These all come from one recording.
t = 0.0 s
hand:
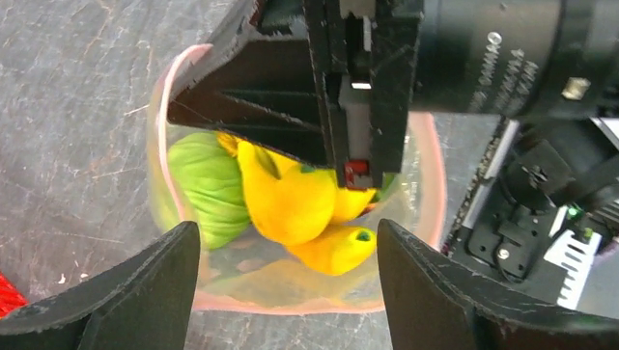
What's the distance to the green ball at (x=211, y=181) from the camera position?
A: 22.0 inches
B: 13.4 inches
B
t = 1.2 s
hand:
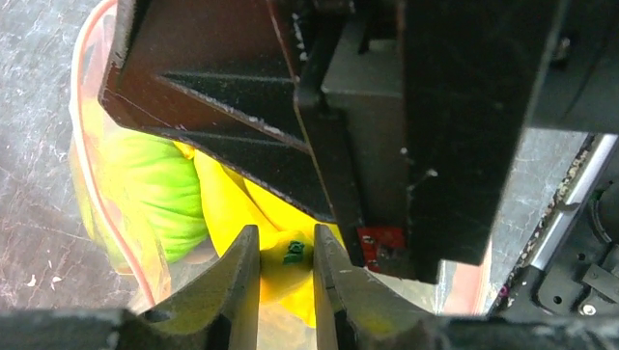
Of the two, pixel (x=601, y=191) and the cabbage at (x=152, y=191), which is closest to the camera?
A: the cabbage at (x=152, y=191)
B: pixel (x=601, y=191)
A
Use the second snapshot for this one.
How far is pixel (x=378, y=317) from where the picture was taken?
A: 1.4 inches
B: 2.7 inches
B
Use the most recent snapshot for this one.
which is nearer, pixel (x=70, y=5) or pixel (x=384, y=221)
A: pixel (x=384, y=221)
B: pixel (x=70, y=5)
A
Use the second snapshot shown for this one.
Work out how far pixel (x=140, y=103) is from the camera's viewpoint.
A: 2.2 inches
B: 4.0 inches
B
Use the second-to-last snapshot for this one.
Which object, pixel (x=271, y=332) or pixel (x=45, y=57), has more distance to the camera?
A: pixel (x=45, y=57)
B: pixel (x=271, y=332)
A
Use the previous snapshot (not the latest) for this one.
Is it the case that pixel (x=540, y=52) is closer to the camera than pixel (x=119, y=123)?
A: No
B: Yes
B
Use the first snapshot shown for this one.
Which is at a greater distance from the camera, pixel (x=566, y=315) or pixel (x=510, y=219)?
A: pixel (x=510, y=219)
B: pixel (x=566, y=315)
A
